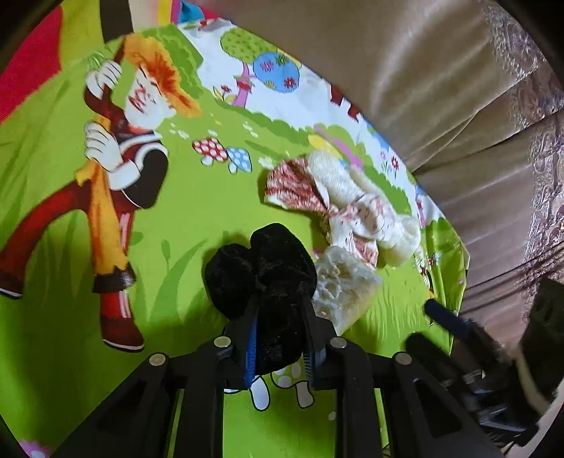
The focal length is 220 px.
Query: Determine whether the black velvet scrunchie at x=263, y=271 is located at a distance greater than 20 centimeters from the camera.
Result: Nope
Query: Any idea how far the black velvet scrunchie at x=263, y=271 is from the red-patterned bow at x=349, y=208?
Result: 15 centimeters
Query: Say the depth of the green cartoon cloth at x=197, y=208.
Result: 16 centimeters
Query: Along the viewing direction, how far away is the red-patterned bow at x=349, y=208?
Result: 23 centimeters
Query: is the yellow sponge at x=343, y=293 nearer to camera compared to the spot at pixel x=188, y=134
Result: Yep
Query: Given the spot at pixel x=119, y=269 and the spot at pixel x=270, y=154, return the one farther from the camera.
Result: The spot at pixel x=270, y=154
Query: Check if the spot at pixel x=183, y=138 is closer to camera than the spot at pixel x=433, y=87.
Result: Yep
